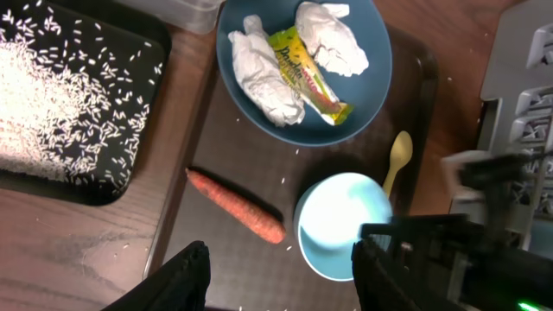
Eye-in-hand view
the yellow-green wrapper located at (308, 73) offset from the gripper tips along pointing direction = 10.7 inches.
Hand cam up/down from the gripper axis for the yellow-green wrapper located at (308, 73) = Up.
the yellow-green wrapper located at (308, 73) offset left or right of the jaws = 1.4 inches to the right.
